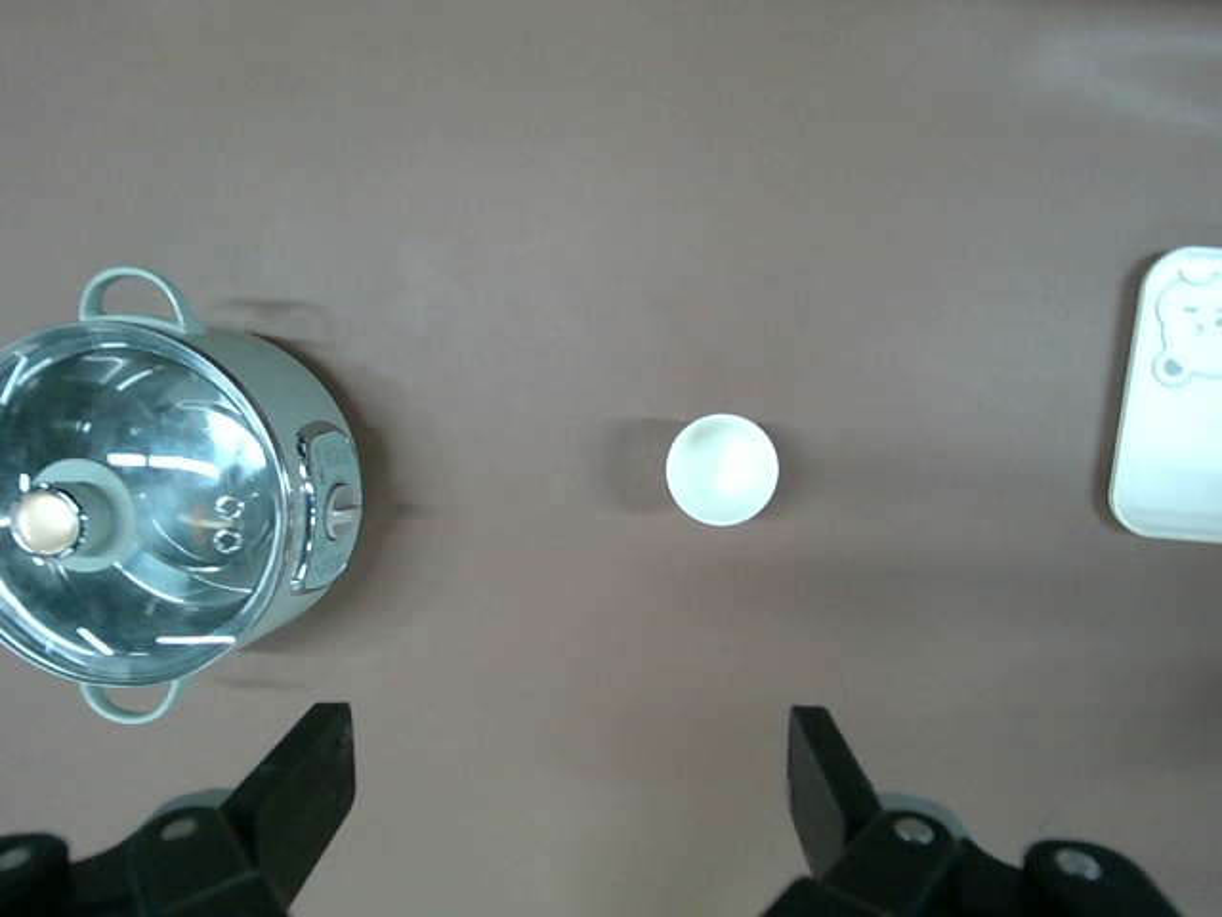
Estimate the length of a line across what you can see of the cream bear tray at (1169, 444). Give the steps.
Real size ~ 21.6 cm
Edges: (1165, 256), (1165, 537)
Apparent size = 537 - 256 = 281 px
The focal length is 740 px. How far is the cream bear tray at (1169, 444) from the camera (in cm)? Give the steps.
Distance = focal length * real size / apparent size = 740 * 21.6 / 281 = 56.9 cm
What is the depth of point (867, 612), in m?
0.60
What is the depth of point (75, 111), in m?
0.58
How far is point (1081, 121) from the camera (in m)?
0.56
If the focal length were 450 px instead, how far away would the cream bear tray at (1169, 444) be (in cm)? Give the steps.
Distance = focal length * real size / apparent size = 450 * 21.6 / 281 = 34.6 cm
